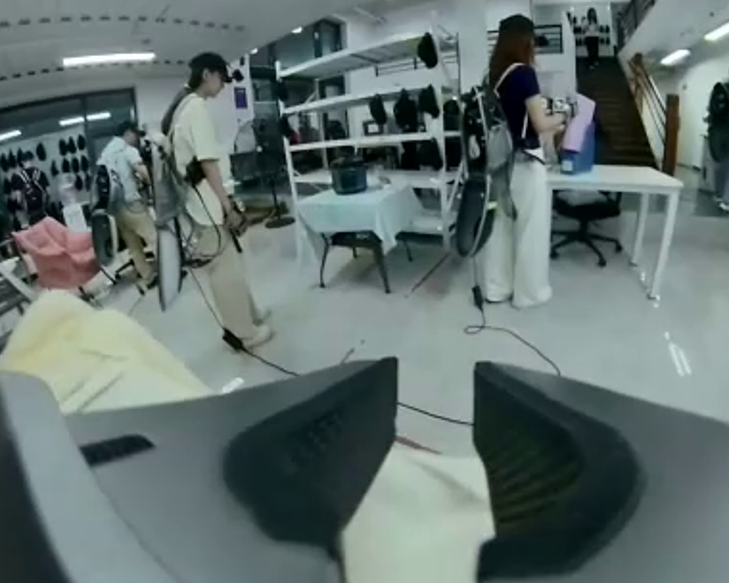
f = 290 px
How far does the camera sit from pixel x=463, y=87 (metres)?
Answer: Around 2.064 m.
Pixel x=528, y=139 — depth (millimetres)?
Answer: Around 1072 mm.
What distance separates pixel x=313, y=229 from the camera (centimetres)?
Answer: Around 198.6 cm.
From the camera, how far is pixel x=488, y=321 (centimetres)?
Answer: Around 155.9 cm.
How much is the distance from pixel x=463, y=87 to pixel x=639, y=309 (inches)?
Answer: Around 91.4 in.
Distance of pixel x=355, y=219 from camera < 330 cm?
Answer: Yes.
